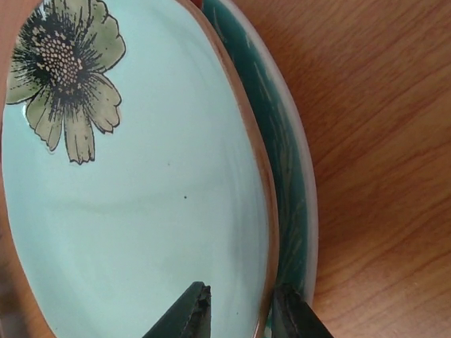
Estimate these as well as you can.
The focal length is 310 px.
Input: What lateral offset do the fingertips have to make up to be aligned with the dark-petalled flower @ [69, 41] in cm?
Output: 8.5 centimetres to the left
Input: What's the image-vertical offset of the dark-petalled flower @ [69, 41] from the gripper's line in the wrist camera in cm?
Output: 6.7 centimetres up
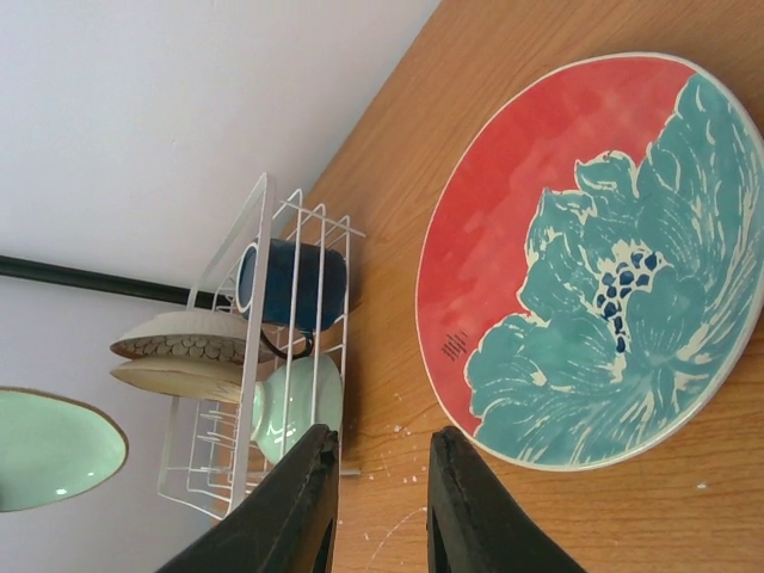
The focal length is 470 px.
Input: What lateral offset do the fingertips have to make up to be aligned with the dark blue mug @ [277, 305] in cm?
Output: 10.2 centimetres to the left
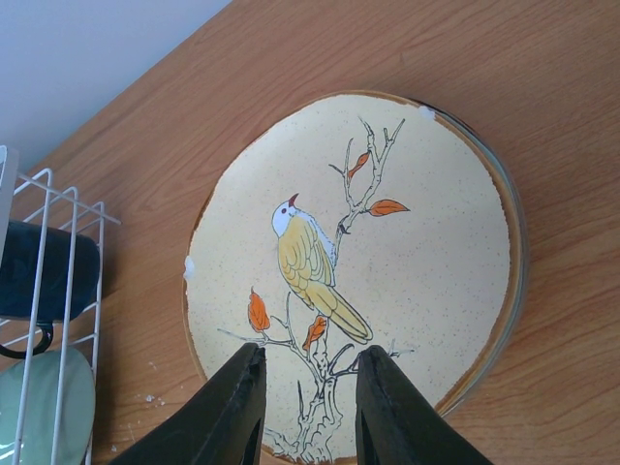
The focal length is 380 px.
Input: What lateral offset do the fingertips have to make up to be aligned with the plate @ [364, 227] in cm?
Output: 2.6 centimetres to the right
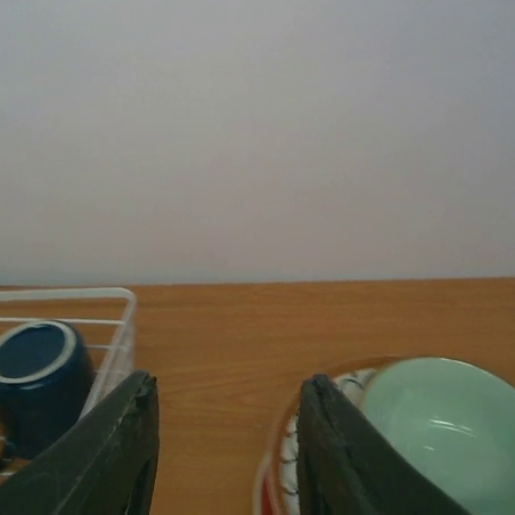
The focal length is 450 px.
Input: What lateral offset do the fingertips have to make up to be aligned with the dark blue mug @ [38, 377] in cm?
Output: 14.6 centimetres to the left
